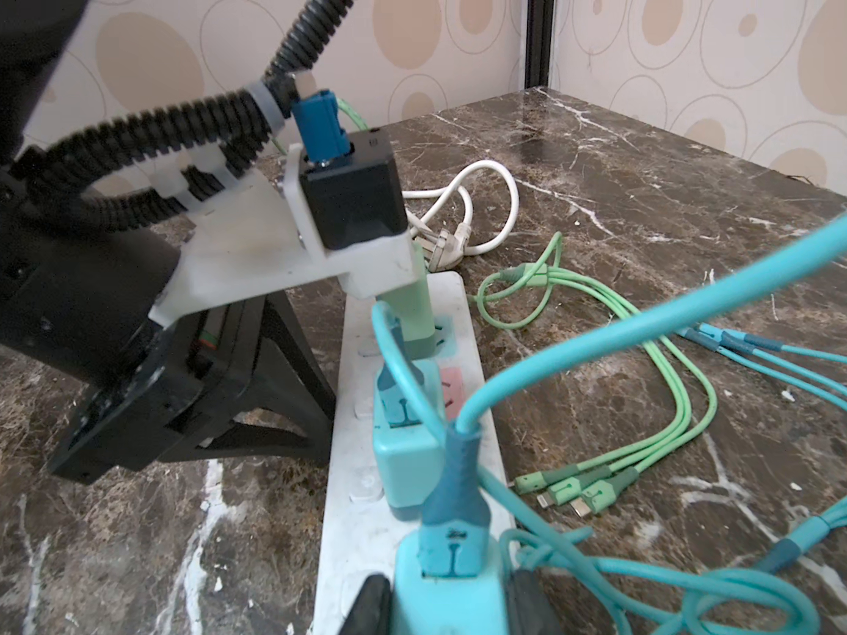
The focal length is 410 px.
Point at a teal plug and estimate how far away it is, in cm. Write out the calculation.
Position in the image: (457, 515)
Edges: (450, 577), (461, 434)
Apparent span = √((461 - 450)² + (577 - 434)²) = 143 px
Actual span ≈ 2.6 cm
Depth = focal length × actual span / apparent span = 410 × 2.6 / 143 = 7.5 cm
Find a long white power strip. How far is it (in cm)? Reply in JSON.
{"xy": [363, 533], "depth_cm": 15.7}
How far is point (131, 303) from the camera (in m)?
0.137
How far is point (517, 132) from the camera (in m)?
0.530
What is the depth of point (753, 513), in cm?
18.8
